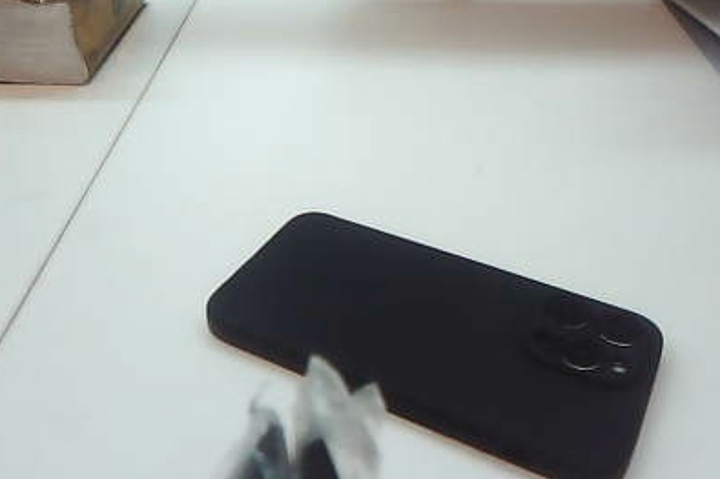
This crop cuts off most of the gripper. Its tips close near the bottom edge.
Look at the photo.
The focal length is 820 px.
What is the lateral distance, with direction, from the gripper tips to the black phone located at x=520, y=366? Give it in mm. No need to be exact. Leave out the unit. Count right as positive.
+60
What forward advance puts the fingertips level with the black phone? Give it in mm. No need to be exact. Leave out the unit.
151
